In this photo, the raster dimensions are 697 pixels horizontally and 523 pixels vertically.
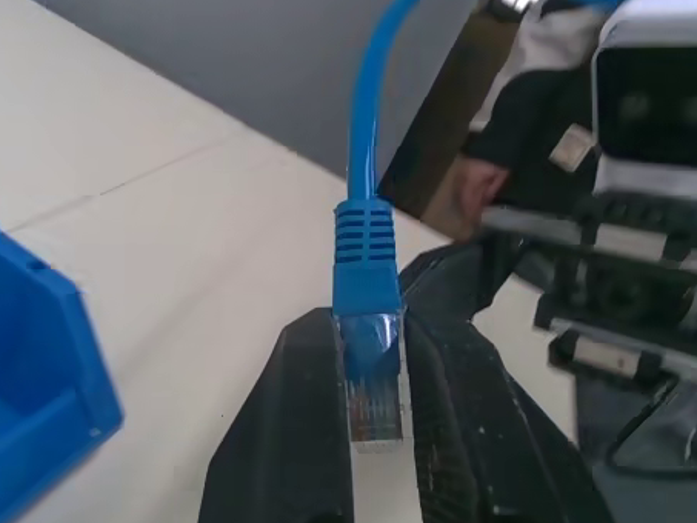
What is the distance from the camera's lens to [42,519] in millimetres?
255

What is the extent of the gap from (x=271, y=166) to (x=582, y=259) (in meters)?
0.533

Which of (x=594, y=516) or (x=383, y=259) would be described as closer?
(x=594, y=516)

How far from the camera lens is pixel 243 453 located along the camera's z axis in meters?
0.064

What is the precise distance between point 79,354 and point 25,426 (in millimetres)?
35

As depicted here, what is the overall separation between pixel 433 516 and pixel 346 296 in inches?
1.54

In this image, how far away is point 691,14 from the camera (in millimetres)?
161

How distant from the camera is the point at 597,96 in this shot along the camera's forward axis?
0.182m

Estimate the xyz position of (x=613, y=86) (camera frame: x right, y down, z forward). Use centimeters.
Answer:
(7.6, -5.0, 17.7)

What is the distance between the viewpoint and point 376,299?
9.9 centimetres

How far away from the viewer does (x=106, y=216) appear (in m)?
0.462

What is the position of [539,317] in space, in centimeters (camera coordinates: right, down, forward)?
(6.0, 1.8, 19.3)

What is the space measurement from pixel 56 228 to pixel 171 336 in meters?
0.125

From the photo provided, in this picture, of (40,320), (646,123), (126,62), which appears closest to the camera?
(646,123)

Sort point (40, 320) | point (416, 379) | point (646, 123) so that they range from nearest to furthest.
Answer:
1. point (416, 379)
2. point (646, 123)
3. point (40, 320)

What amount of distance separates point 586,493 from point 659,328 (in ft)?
0.423

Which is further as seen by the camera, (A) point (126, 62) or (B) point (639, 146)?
(A) point (126, 62)

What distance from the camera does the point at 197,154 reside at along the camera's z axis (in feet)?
2.053

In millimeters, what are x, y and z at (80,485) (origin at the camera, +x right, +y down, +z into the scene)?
(-125, 105, 275)

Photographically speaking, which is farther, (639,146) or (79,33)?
(79,33)

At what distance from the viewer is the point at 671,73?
0.549ft

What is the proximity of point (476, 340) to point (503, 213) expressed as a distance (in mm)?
123

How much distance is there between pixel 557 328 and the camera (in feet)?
0.616
